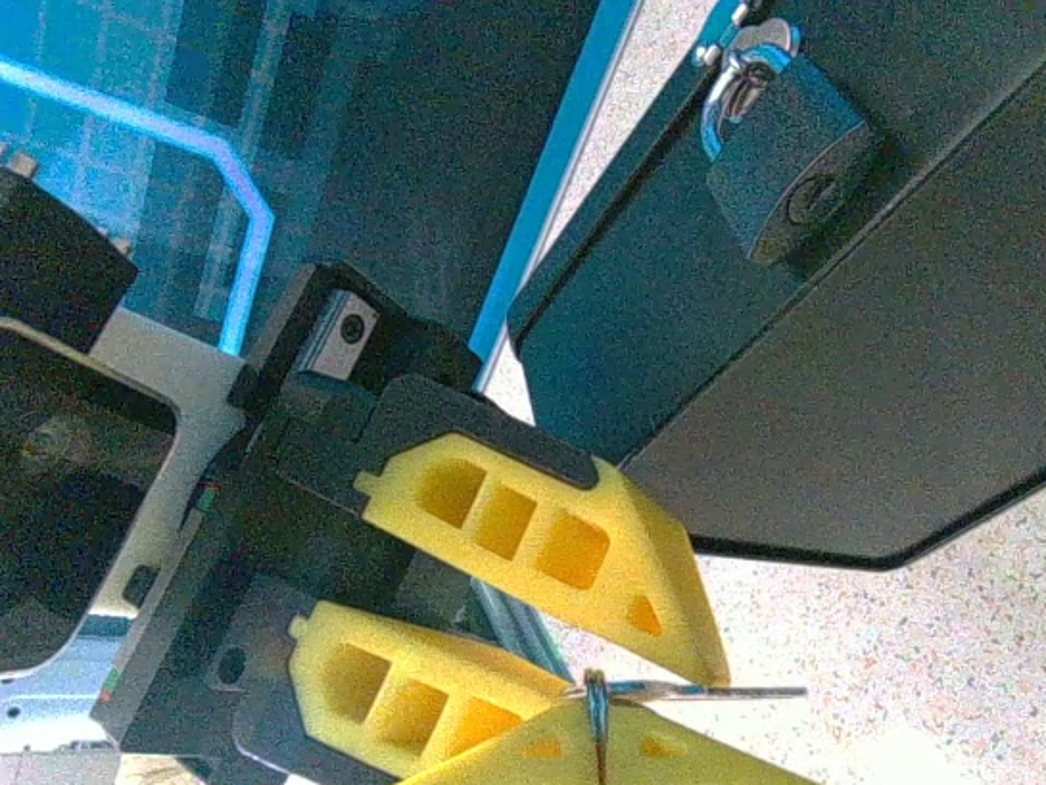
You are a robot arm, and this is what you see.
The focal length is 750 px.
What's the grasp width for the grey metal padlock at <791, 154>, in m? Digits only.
0.032
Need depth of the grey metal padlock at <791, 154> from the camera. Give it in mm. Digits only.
140
